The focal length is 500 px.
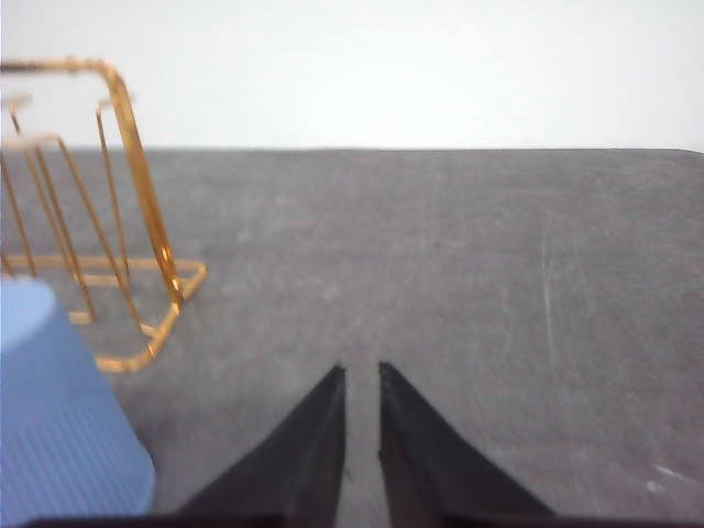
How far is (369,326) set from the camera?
0.354 metres

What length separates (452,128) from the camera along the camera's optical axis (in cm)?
68.9

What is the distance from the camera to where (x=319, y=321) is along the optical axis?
1.177 ft

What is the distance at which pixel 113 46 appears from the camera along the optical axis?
0.668m

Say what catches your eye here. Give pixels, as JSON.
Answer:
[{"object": "rack", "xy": [133, 210]}]

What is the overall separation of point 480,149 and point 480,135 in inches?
0.72

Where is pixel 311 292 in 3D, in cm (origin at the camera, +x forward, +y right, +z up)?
(39.4, -3.9, -2.3)

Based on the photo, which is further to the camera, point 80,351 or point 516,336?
point 516,336

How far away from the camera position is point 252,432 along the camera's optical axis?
0.275m

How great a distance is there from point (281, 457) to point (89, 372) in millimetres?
167

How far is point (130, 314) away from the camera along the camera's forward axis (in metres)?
0.373

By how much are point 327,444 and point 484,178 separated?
550mm

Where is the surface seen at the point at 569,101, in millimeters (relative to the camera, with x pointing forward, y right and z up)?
(660, 274, 212)

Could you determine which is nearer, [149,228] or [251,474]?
[251,474]

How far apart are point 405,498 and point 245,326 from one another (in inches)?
11.14

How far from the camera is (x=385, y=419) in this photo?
105 millimetres

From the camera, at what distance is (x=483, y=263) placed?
0.426 meters
